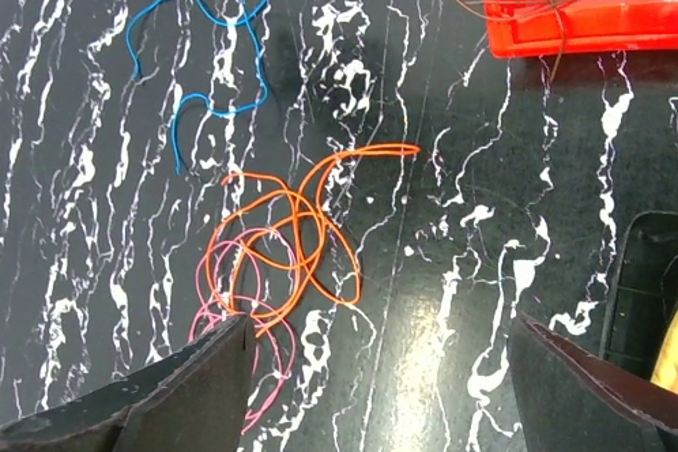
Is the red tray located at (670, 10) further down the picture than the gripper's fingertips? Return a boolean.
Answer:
False.
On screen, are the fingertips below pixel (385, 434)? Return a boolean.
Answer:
False.
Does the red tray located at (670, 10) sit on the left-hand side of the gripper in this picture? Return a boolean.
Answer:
False
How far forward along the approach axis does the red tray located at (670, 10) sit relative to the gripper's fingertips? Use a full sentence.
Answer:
The forward offset of the red tray located at (670, 10) from the gripper's fingertips along the gripper's pointing direction is 193 millimetres.
